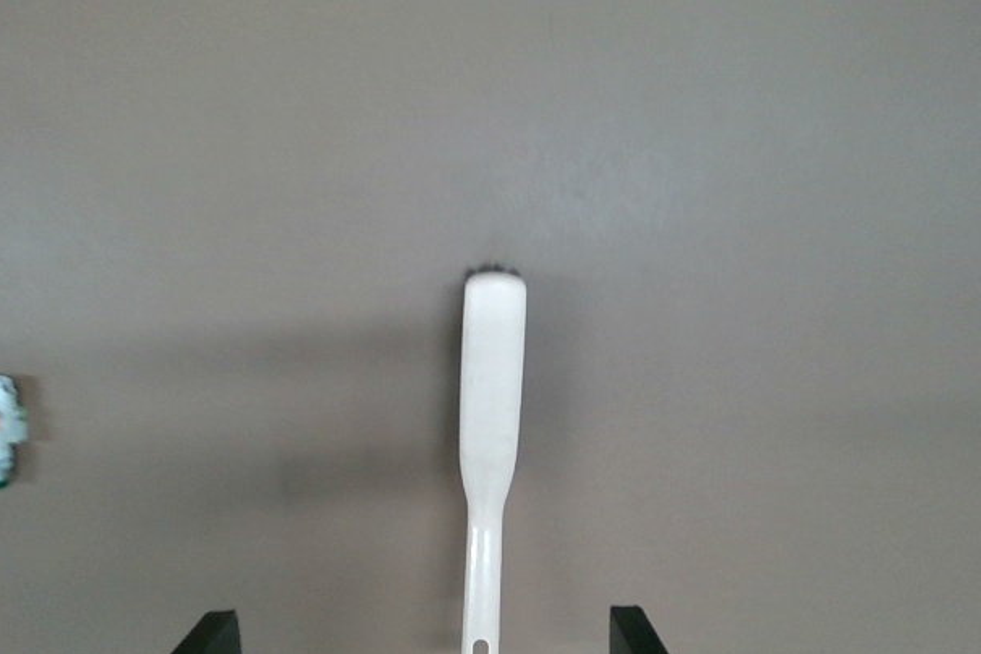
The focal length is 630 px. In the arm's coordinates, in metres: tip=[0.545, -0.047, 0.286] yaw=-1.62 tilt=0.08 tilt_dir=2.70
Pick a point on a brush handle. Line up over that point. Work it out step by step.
Brush handle: pixel (492, 295)
Going straight down, the gripper lands at: (458, 408)
Offset right in the image ≈ 0.022 m
Offset up in the image ≈ 0.073 m
Image right, in the arm's axes = (cos(yaw), sin(yaw)) = (cos(-1.62), sin(-1.62)) = (-0.049, -0.999)
Image up, in the arm's axes = (-sin(yaw), cos(yaw)) = (0.999, -0.049)
Move = offset right × image right + offset up × image up = 0.022 × (-0.049, -0.999) + 0.073 × (0.999, -0.049) = (0.072, -0.026) m
Target = tip + move = (0.545, -0.047) + (0.072, -0.026) = (0.617, -0.073) m
Distance to move = √(0.072² + (-0.026)²) = 0.077 m
Already lined up (within 0.02 m)? 0.077 ≥ 0.02, so no
